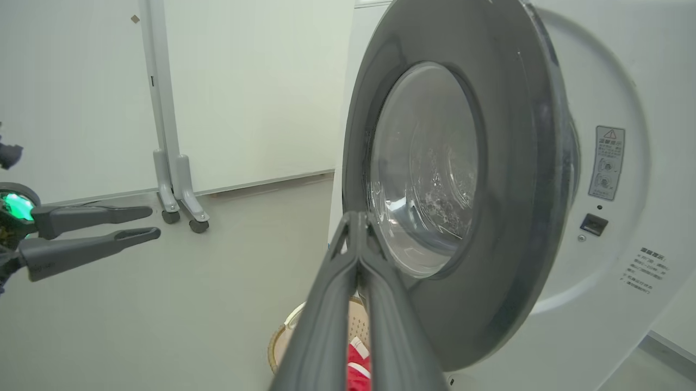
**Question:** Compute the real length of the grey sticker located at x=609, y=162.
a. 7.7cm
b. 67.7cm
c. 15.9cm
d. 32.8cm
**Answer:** a

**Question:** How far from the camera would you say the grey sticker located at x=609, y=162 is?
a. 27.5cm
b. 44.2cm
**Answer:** a

